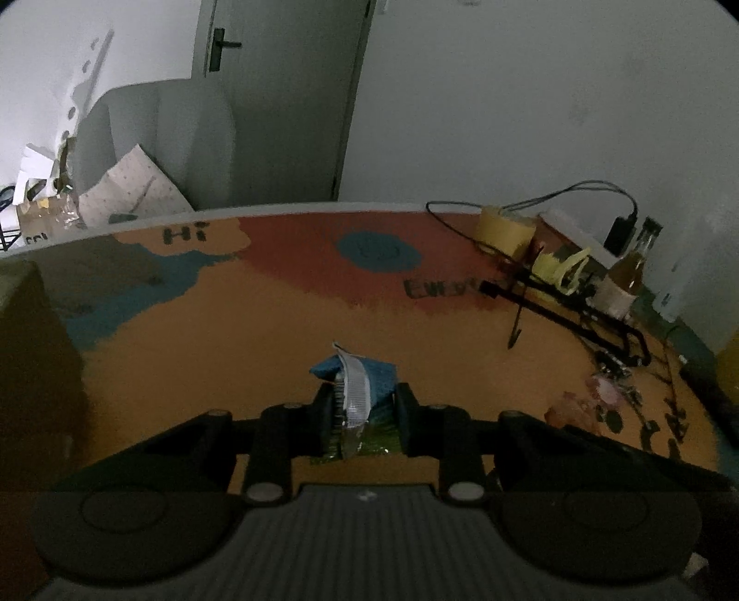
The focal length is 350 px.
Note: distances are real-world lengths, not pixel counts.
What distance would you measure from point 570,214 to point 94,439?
36.34 inches

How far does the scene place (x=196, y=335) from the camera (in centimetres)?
23.6

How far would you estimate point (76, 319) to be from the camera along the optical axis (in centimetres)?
21.6

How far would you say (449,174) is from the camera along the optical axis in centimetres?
110.4

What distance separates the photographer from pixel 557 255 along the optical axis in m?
0.505

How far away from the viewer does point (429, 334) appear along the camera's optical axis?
0.941 feet

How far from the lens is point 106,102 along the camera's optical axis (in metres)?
0.606

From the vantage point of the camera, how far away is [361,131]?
1.628 metres

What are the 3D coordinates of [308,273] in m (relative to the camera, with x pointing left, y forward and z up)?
(0.054, 0.323, 0.034)

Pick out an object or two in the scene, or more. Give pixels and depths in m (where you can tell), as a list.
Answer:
- painted orange table [231,352]: 0.232 m
- dark box [33,352]

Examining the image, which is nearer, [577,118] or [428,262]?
[428,262]

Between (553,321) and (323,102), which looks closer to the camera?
(553,321)

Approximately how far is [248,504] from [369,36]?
2006mm

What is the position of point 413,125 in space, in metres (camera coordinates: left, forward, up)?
(-0.193, 1.235, 0.739)

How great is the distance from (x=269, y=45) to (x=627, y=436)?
1.910 meters

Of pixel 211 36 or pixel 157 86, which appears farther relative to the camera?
pixel 211 36

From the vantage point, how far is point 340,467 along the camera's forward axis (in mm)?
180

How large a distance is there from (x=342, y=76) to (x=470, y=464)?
196.4 centimetres
